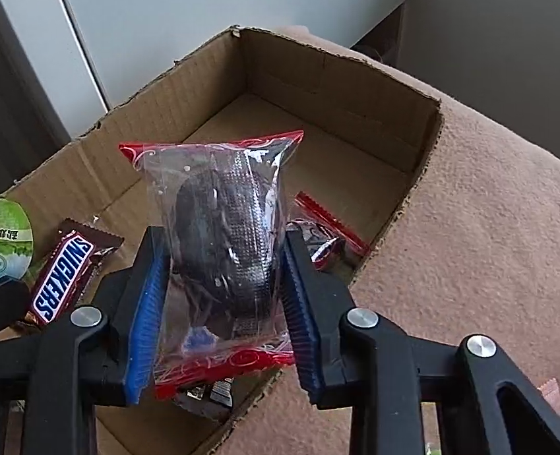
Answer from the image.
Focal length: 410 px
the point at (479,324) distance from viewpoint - 8.4 in
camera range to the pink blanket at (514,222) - 9.6 in
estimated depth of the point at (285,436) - 7.4 in
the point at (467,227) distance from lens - 9.7 in
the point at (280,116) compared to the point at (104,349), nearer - The point at (104,349)
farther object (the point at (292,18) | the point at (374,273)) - The point at (292,18)
